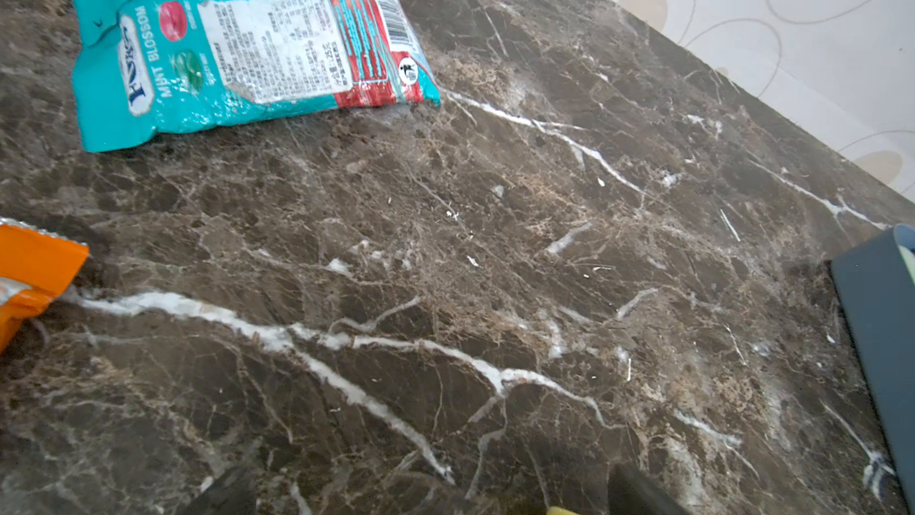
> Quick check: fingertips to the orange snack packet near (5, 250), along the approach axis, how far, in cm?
4.7 cm
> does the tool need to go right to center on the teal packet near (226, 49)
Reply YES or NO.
NO
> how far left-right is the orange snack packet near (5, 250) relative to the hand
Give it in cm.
Left by 13.9 cm
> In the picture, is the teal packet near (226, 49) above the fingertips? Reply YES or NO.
YES
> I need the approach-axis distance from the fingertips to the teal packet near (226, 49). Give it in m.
0.127 m
